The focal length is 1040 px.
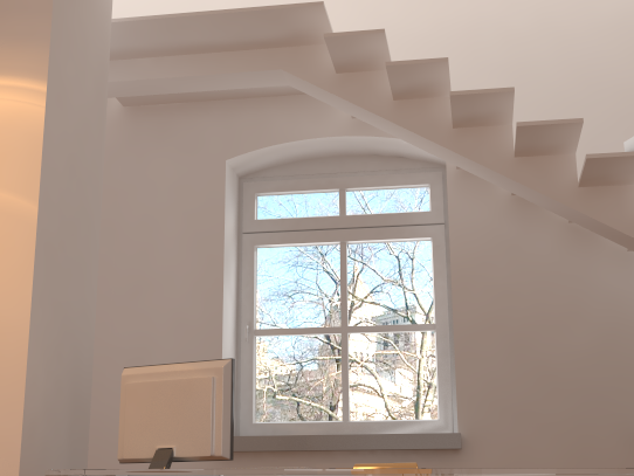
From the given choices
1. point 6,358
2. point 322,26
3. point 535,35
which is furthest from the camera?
point 535,35

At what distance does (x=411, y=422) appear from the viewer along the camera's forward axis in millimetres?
5958

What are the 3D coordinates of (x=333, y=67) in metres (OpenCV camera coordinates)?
(0.09, -0.91, 5.49)

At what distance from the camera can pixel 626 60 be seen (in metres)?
5.95

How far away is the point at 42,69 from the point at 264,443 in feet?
7.90

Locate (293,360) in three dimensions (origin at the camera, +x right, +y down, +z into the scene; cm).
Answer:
(-18, 94, 796)

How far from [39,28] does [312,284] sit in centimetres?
407

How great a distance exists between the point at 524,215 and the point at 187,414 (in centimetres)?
263

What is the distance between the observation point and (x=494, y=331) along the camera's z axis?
569 centimetres

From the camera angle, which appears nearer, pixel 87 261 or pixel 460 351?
pixel 87 261

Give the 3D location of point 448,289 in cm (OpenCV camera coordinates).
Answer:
(77, 30, 614)

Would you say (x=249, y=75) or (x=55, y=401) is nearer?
(x=55, y=401)

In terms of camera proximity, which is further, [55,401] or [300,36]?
[300,36]

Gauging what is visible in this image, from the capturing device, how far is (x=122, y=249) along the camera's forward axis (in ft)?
20.2

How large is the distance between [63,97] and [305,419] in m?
4.01

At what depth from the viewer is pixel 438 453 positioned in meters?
5.57

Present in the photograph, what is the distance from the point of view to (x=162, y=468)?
152 inches

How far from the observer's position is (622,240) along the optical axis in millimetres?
5154

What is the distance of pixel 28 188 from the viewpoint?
4.21 metres

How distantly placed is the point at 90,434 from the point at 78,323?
1537 mm

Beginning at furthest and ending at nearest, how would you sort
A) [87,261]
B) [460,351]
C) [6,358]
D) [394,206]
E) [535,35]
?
[394,206]
[535,35]
[460,351]
[87,261]
[6,358]

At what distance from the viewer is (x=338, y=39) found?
16.7 feet

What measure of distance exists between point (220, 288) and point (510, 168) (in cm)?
183
